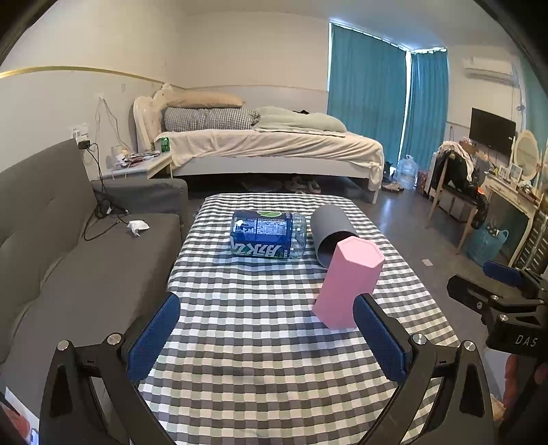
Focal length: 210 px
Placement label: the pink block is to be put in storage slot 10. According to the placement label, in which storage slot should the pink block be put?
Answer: Storage slot 10
For this image, determine the depth of the spot at pixel (328, 123). Measure in mm.
Answer: 1939 mm.
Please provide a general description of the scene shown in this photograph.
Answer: The photograph shows a furnished room in which a table with a black-and-white checkered covering holds a blue-labelled container, a grey cylindrical object and a pink block. A grey sofa stands on the left, while a bed and teal curtains are visible in the background. Parts of black robotic equipment appear along the edges of the view.
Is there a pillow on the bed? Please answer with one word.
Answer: Yes
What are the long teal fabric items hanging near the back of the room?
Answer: Curtains
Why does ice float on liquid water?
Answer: Ice floats because it is less dense than liquid water.
Find the depth of the spot at pixel (398, 231). Measure in mm.
Answer: 1429 mm.
